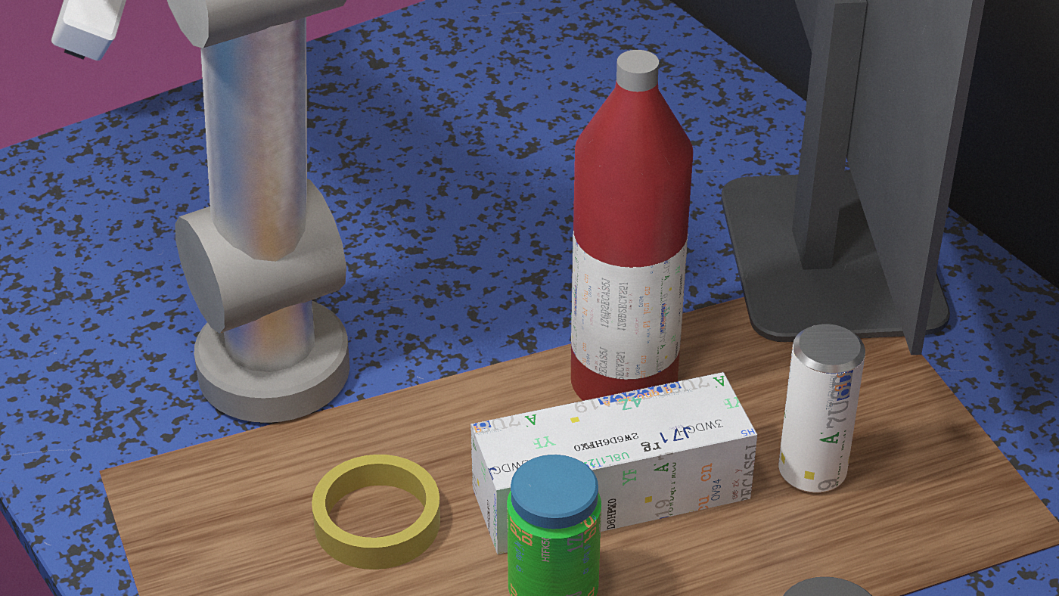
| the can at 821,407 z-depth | 1.4 meters |
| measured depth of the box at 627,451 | 1.4 meters |
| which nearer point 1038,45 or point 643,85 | point 643,85 |
